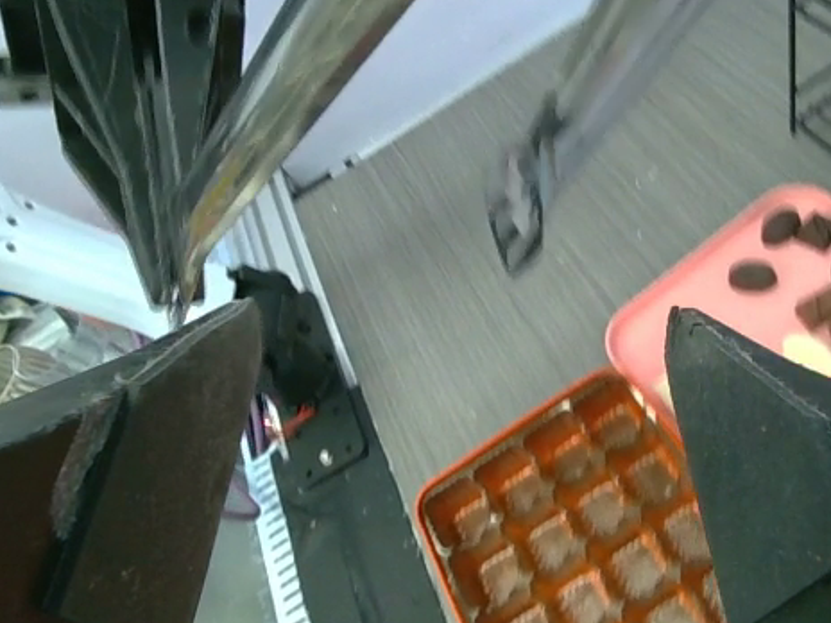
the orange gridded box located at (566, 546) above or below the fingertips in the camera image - below
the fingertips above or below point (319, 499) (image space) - above
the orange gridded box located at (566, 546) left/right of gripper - right
